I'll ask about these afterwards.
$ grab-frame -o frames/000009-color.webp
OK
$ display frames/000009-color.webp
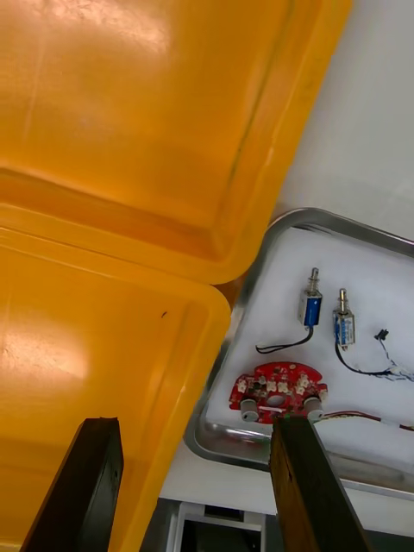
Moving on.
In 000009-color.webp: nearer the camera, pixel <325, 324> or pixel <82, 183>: pixel <82, 183>
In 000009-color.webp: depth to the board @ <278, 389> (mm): 321
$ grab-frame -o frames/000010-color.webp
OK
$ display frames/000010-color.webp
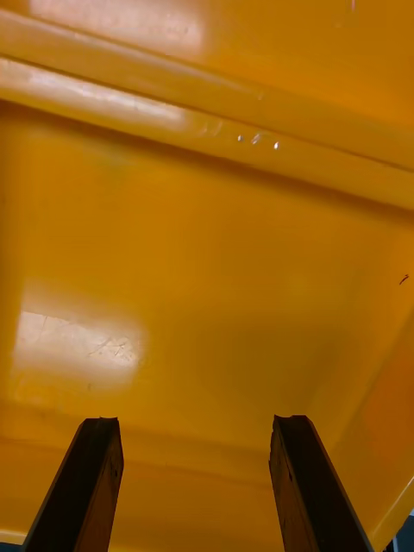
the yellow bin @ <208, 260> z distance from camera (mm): 225
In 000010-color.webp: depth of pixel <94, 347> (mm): 251
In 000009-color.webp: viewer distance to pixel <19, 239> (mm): 206
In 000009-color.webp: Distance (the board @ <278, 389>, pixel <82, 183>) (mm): 252
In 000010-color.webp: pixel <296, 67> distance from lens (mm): 183
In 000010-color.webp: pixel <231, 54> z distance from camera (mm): 180
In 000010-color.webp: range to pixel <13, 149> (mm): 198
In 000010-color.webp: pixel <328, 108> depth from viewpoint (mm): 133
